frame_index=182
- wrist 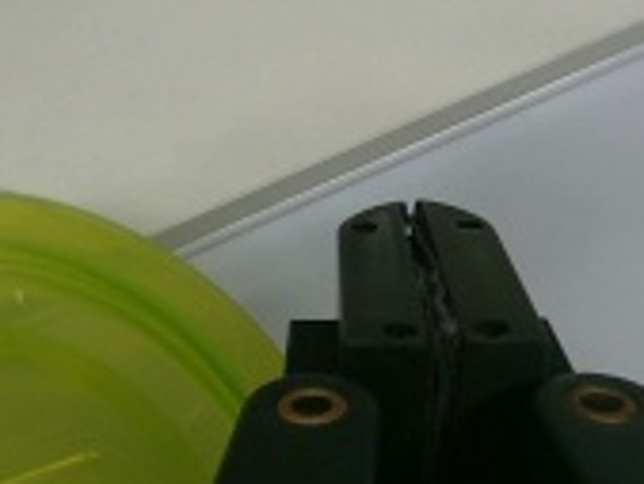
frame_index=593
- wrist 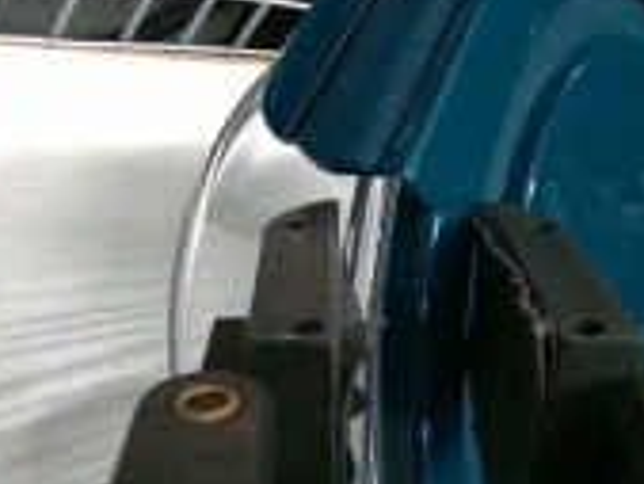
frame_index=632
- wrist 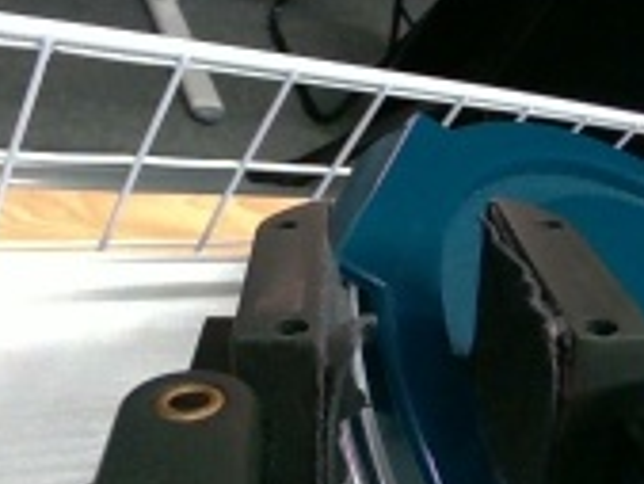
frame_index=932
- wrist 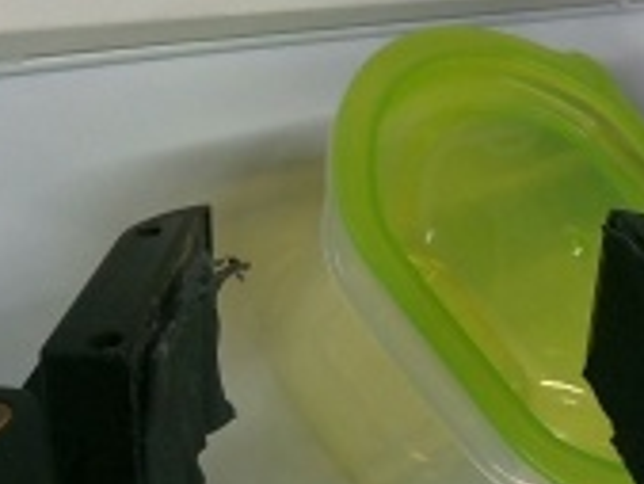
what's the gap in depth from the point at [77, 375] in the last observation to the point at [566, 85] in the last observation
Roughly 111 millimetres.
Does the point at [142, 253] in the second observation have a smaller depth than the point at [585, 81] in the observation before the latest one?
Yes.
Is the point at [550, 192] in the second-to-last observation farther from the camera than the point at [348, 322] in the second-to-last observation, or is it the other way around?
The point at [550, 192] in the second-to-last observation.
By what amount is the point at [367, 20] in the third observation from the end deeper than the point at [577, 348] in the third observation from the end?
Roughly 45 millimetres.
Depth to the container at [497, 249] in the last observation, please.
Roughly 164 millimetres.
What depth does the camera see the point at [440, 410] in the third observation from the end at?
Roughly 106 millimetres.
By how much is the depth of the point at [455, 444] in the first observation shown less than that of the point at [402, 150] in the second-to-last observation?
41 millimetres.
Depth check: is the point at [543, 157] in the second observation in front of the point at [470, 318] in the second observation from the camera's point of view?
No.
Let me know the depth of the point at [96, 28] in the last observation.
Roughly 194 millimetres.
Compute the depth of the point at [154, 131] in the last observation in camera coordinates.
Roughly 203 millimetres.
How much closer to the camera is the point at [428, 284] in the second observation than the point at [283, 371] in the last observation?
81 millimetres.
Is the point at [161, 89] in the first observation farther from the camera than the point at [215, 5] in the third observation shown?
No.
